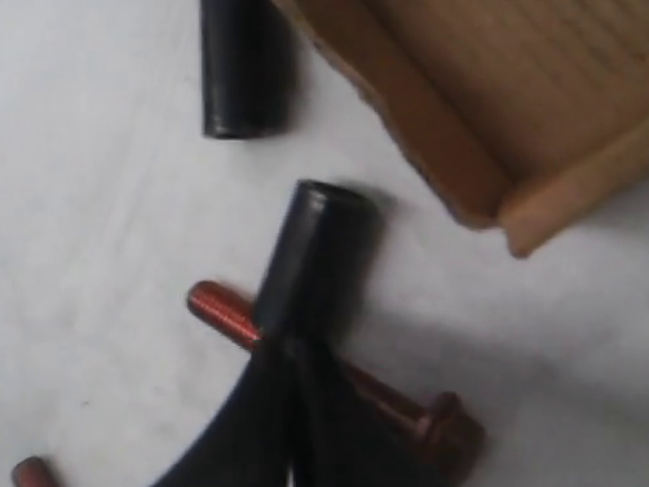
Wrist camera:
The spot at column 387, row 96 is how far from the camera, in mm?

103 millimetres.

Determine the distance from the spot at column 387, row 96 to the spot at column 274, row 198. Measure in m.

0.056 metres.

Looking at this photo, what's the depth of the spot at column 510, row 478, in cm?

12.9 centimetres.

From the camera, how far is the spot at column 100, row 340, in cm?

18.0 centimetres.

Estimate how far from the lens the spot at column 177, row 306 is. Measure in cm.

16.6 centimetres.

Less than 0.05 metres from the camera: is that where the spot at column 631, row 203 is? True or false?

False.

